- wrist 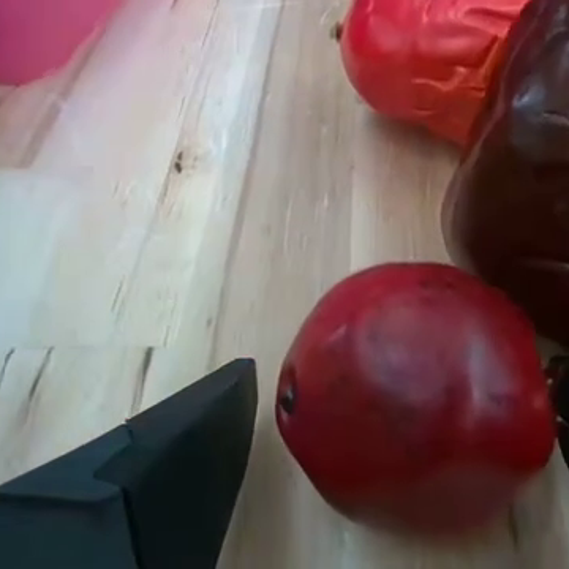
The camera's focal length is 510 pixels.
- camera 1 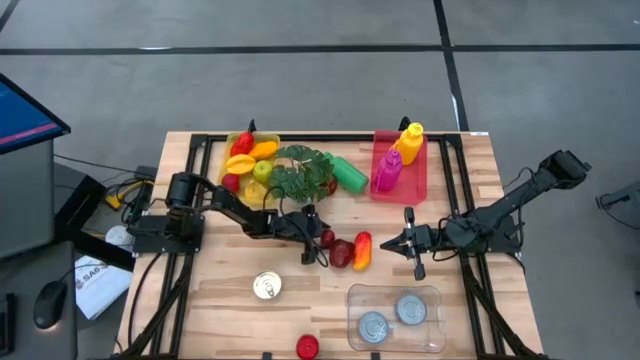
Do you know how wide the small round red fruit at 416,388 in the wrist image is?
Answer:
4.4 cm
